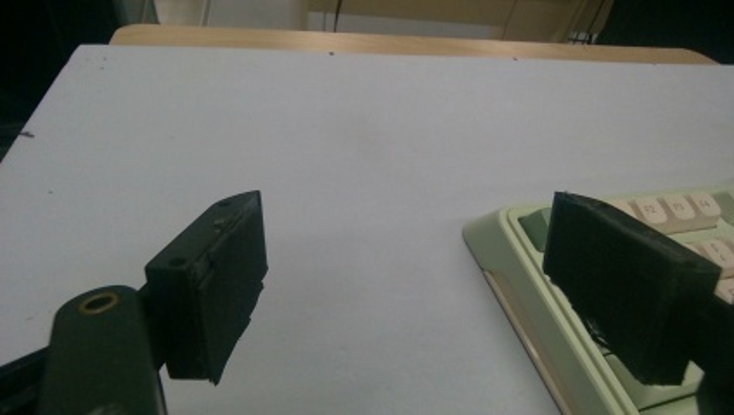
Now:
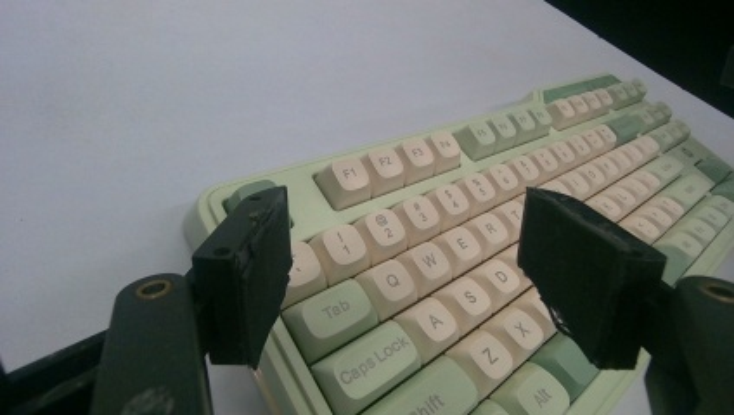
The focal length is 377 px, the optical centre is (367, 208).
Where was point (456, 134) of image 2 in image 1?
[714, 196]
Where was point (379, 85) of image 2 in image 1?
[603, 147]
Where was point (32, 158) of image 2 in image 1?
[360, 170]
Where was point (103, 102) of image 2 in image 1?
[395, 138]
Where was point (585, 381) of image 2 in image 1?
out of view
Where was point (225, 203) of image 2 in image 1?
[521, 219]
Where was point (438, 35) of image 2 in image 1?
[656, 106]
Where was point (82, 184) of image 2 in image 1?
[391, 192]
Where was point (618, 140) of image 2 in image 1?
out of view
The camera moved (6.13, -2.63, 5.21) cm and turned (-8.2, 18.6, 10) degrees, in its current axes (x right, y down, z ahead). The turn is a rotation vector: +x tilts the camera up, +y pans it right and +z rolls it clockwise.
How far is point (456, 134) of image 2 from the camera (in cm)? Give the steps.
In image 1: (714, 196)
Lens distortion: small
Corrected for the turn = (714, 196) rotated by (8.2, -18.6, -10) degrees = (530, 108)
Shift in x = 530 - 456 = 74 px
Pixels from centre = 530 - 367 = 163 px
Depth = (focal length * move right - pixels from centre * move ahead) / shift = (377 * 6.13 - 163 * 5.21) / 74 = (2311.01 - 849.23) / 74 = 1461.78 / 74 = 19.8 cm
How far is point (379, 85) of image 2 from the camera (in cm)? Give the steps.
In image 1: (603, 147)
Lens distortion: small
Corrected for the turn = (603, 147) rotated by (8.2, -18.6, -10) degrees = (446, 74)
Shift in x = 446 - 379 = 67 px
Pixels from centre = 446 - 367 = 79 px
Depth = (focal length * move right - pixels from centre * move ahead) / shift = (377 * 6.13 - 79 * 5.21) / 67 = (2311.01 - 411.59) / 67 = 1899.42 / 67 = 28.3 cm
